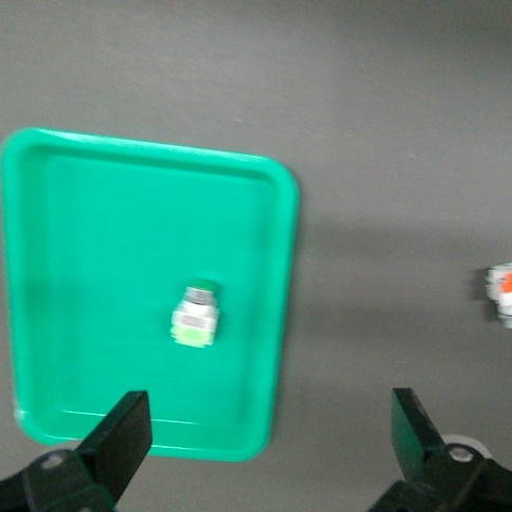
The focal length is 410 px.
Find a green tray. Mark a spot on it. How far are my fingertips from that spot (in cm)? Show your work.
Where the fingertips would meet: at (272, 416), depth ~ 16.4 cm
Green tray: at (94, 236), depth ~ 40.9 cm
Ahead = object depth - fingertip depth = 40.9 - 16.4 = 24.5 cm
Right of the fingertips ~ -19.3 cm
Down from the fingertips ~ -8.6 cm
Total distance = sqrt(ahead**2 + right**2 + down**2) = sqrt(24.5**2 + (-19.3)**2 + (-8.6)**2) = 32.4 cm
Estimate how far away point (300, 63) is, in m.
0.37
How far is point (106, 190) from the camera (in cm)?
39.7
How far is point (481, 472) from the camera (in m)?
0.10
